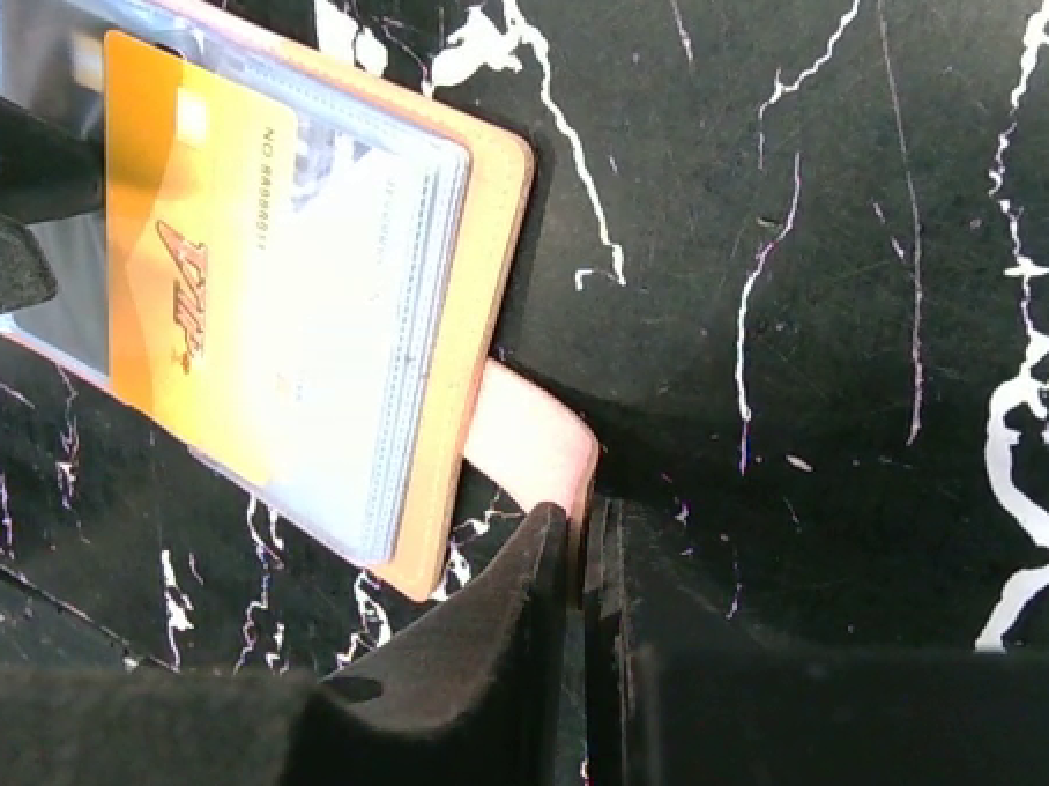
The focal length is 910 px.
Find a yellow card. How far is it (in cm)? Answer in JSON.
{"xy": [202, 151], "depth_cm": 18.2}
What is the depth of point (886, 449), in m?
0.145
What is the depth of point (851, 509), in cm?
15.1
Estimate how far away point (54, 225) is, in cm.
21.3
